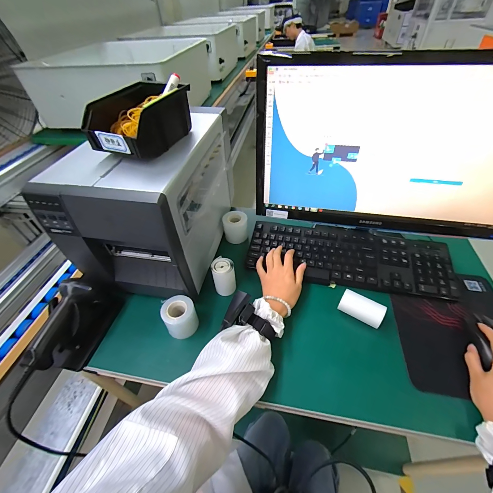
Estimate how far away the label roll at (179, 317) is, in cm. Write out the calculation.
Endpoints: (179, 295), (179, 339)
Actual size ≈ 8.8 cm
Apparent size = 339 - 295 = 44 px
Focal length ≈ 250 px
Depth = focal length · actual size / apparent size = 250 · 8.8 / 44 = 50.0 cm
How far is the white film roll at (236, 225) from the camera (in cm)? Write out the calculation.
Endpoints: (234, 210), (234, 244)
Actual size ≈ 8.9 cm
Apparent size = 244 - 210 = 34 px
Depth = focal length · actual size / apparent size = 250 · 8.9 / 34 = 65.4 cm
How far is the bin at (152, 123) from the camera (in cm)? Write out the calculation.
Endpoints: (81, 122), (191, 121)
Actual size ≈ 19.4 cm
Apparent size = √((191 - 81)² + (122 - 121)²) = 110 px
Depth = focal length · actual size / apparent size = 250 · 19.4 / 110 = 44.1 cm
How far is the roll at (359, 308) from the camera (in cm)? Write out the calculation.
Endpoints: (341, 298), (383, 319)
Actual size ≈ 9.3 cm
Apparent size = √((383 - 341)² + (319 - 298)²) = 47 px
Depth = focal length · actual size / apparent size = 250 · 9.3 / 47 = 49.5 cm
